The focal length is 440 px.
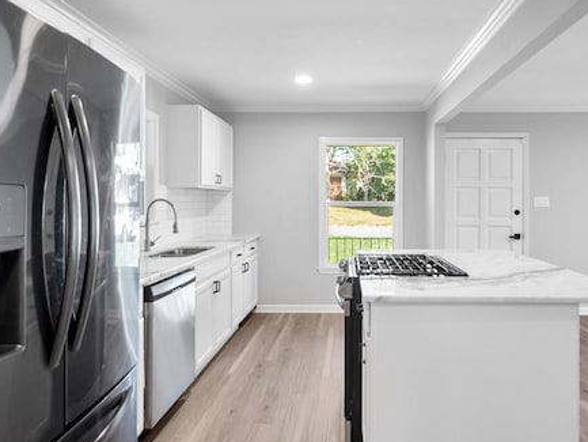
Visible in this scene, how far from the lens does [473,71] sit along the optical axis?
3070mm

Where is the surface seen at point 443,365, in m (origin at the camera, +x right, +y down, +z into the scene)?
(0.62, 0.59, 1.78)

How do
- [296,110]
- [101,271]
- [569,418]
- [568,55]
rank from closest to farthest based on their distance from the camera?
[101,271] < [569,418] < [568,55] < [296,110]

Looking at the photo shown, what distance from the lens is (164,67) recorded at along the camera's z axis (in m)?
3.81

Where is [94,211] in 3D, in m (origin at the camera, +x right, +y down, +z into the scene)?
(-0.48, -0.02, 1.12)

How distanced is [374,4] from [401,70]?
130 cm

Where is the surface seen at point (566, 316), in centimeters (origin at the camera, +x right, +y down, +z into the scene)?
(110, 38, 170)

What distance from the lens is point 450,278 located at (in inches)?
79.4

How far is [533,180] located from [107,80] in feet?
16.3

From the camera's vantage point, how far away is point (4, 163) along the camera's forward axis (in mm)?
901

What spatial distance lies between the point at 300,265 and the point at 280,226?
20.7 inches

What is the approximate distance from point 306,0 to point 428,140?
2857 mm

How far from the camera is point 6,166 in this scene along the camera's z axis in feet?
2.97

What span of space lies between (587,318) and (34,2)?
5.67 meters

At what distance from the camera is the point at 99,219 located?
1.21 m

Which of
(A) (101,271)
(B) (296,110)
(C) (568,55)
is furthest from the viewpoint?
(B) (296,110)

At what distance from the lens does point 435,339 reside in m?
1.78

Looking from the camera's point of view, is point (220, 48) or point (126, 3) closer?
point (126, 3)

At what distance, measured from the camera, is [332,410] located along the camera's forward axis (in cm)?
274

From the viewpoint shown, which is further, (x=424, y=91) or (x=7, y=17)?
(x=424, y=91)

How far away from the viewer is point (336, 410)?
274 centimetres

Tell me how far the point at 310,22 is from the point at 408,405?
87.2 inches
